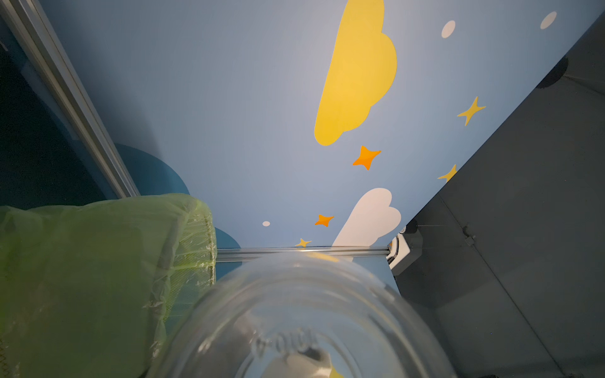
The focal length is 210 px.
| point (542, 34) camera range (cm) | 36.6 |
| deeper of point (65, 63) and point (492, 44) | point (492, 44) |
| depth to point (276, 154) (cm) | 49.1 |
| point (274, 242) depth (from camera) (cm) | 76.8 |
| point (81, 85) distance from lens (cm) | 33.5 |
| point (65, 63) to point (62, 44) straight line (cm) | 2.4 |
